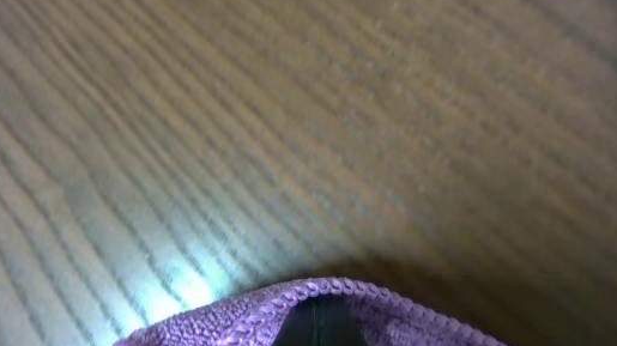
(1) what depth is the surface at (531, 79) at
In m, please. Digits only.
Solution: 0.098
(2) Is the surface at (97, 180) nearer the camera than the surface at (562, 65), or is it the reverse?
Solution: surface at (562, 65)
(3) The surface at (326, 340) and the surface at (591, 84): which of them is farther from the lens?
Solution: surface at (591, 84)
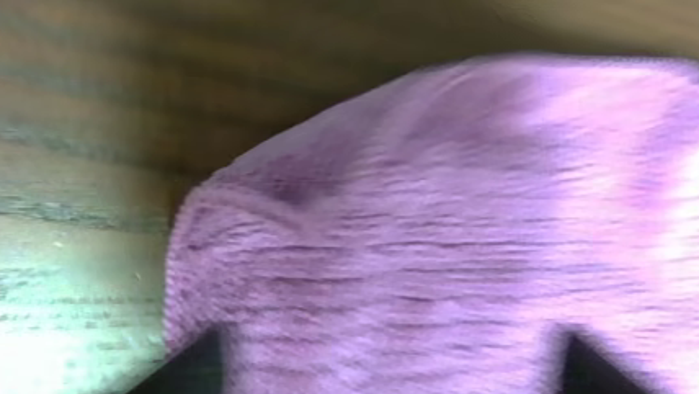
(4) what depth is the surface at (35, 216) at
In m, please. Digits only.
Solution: 0.123
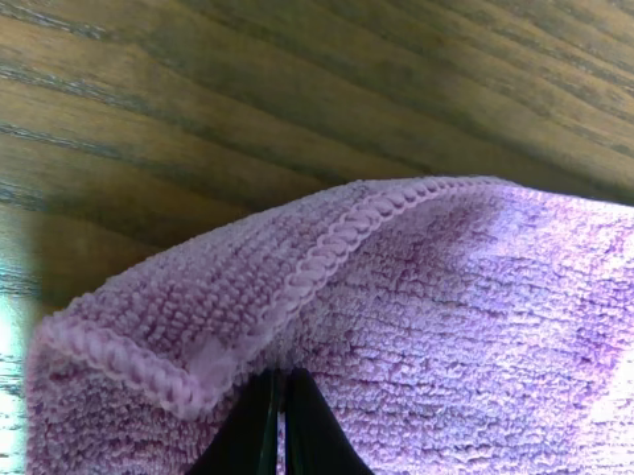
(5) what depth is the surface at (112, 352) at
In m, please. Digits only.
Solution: 0.073
